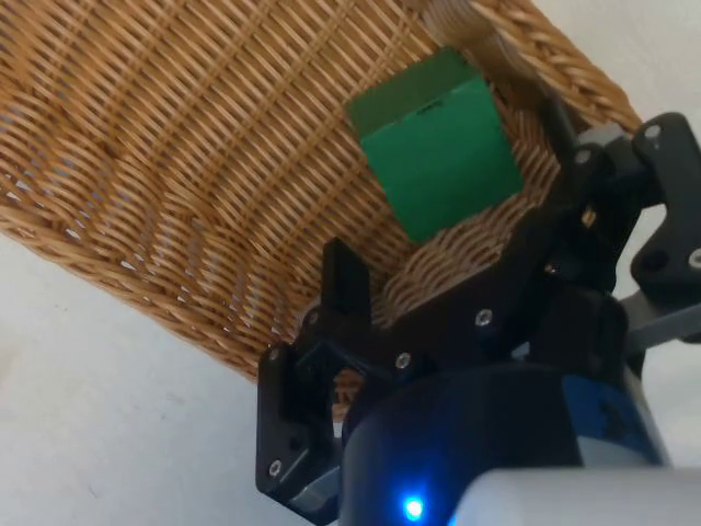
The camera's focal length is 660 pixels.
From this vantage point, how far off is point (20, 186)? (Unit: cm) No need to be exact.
Around 26 cm.
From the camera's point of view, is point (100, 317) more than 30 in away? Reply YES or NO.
NO
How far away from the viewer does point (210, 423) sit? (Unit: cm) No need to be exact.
41 cm.
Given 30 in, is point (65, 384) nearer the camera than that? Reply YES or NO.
YES
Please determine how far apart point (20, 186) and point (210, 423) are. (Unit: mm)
It comes to 197 mm.
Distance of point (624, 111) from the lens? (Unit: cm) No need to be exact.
Roughly 25 cm from the viewpoint.
